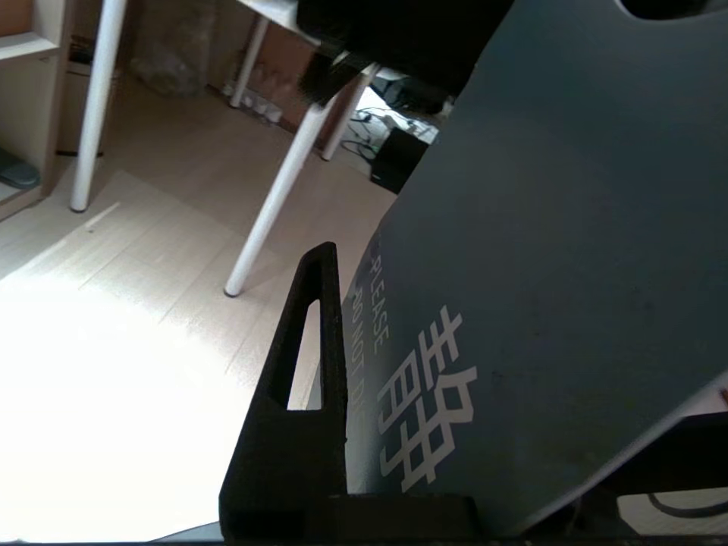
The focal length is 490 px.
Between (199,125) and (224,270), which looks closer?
(224,270)

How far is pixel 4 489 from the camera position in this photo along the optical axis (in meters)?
0.758

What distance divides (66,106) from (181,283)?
1.980ft

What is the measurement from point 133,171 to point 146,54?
2.031ft

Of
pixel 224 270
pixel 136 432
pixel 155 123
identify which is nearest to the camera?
pixel 136 432

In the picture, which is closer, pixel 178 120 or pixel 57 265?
pixel 57 265

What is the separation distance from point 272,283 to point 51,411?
2.348 feet

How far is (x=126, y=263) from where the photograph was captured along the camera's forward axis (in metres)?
1.228

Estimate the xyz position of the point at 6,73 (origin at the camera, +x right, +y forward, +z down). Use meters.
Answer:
(-0.814, 1.045, -0.454)

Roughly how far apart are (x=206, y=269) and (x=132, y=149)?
1.830ft

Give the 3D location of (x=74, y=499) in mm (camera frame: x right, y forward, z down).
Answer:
(-510, 808, 399)

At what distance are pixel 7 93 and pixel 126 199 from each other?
1.319ft

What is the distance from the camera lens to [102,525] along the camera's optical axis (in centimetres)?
80.7

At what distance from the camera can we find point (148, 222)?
137.6cm

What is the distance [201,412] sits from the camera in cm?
106.1

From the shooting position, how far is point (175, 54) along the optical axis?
72.26 inches

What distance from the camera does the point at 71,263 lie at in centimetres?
113.9

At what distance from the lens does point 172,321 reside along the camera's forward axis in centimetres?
118.1

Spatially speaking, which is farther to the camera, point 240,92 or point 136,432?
point 240,92

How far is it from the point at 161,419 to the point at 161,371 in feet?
0.394

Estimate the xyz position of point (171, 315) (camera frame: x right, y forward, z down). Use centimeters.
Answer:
(-48.9, 119.5, 10.7)

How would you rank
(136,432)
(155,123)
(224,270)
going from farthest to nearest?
(155,123)
(224,270)
(136,432)

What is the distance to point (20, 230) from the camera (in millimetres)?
1126
